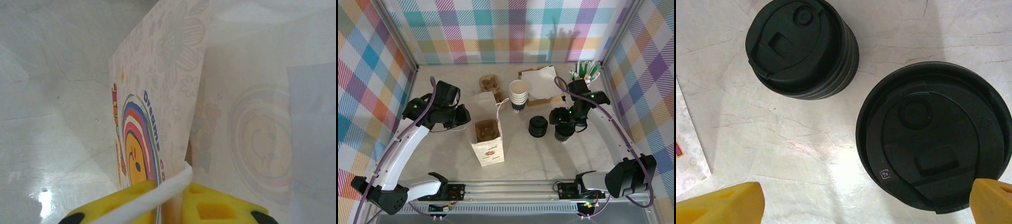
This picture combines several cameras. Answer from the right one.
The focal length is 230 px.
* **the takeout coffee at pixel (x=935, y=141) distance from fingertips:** 2.5 in
